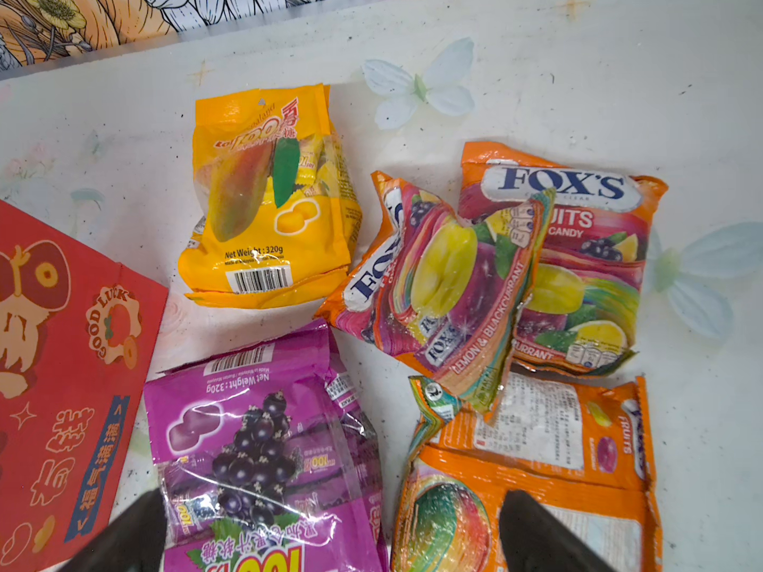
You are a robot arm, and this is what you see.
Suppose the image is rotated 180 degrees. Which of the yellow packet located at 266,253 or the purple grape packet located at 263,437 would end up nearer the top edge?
The purple grape packet
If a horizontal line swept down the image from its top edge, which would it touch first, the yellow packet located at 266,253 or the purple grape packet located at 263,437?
The yellow packet
